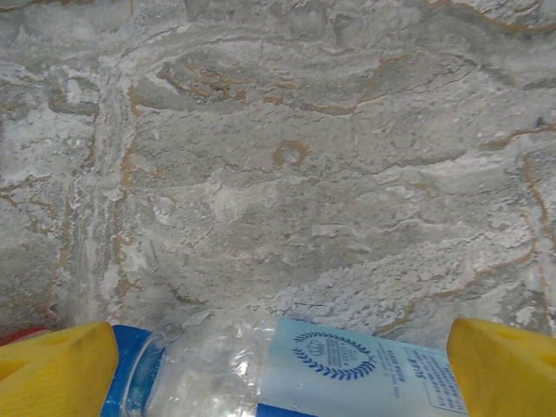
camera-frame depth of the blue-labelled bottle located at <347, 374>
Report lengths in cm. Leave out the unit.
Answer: 10.7
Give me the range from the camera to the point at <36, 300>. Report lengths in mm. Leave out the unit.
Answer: 164
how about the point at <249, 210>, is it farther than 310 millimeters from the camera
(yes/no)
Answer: no
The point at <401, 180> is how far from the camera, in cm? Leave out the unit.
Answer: 14.4
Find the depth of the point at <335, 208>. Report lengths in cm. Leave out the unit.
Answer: 14.7
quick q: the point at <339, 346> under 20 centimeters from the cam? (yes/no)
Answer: yes
